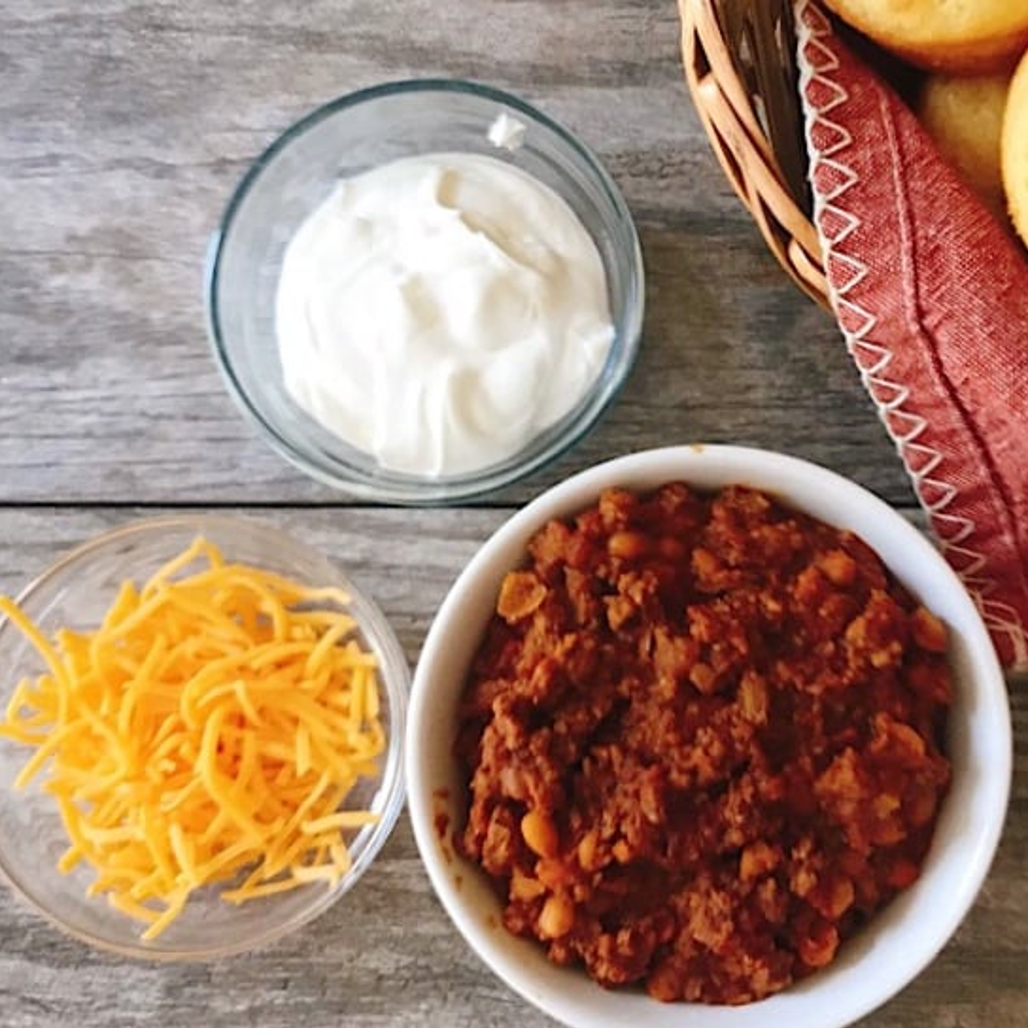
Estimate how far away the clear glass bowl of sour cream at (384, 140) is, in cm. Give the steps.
Endpoints: (205, 291), (646, 291)
Physical size ≈ 9.0 cm
Size in the image = 646 − 205 = 441 px
Focal length ≈ 1460 px
Distance = focal length × physical size / size in the image = 1460 × 9.0 / 441 = 29.8 cm
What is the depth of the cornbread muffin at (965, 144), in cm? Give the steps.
Endpoints: (1003, 73), (998, 214)
Physical size ≈ 2.6 cm
Size in the image = √((1003 − 998)² + (214 − 73)²) = 141 px
Distance = focal length × physical size / size in the image = 1460 × 2.6 / 141 = 26.9 cm
